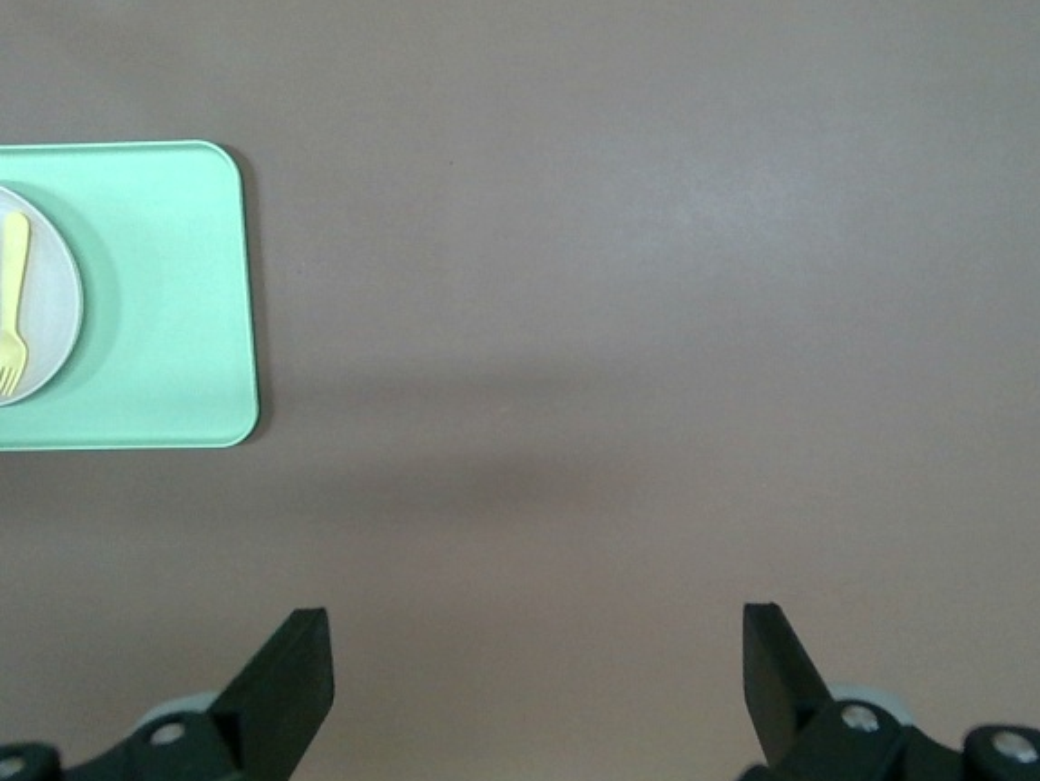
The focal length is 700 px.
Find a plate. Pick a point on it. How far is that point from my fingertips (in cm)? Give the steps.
Where the fingertips would meet: pixel (538, 617), depth ~ 16.4 cm
Plate: pixel (49, 299), depth ~ 61.3 cm
Ahead = object depth - fingertip depth = 61.3 - 16.4 = 44.9 cm
Right of the fingertips ~ -46.1 cm
Down from the fingertips ~ -11.4 cm
Distance = sqrt(ahead**2 + right**2 + down**2) = sqrt(44.9**2 + (-46.1)**2 + (-11.4)**2) = 65.4 cm
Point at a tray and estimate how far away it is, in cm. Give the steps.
Location: (158, 372)
Edges: (129, 144), (129, 446)
Span in pixels = 446 - 144 = 302 px
Actual span ~ 26.7 cm
Depth = focal length * actual span / span in pixels = 700 * 26.7 / 302 = 61.9 cm
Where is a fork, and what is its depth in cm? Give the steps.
Location: (19, 231)
Edges: (13, 394), (15, 213)
Span in pixels = sqrt((15 - 13)**2 + (394 - 213)**2) = 181 px
Actual span ~ 15.9 cm
Depth = focal length * actual span / span in pixels = 700 * 15.9 / 181 = 61.5 cm
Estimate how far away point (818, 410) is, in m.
0.606
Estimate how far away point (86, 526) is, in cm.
64.2
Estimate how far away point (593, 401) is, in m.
0.612
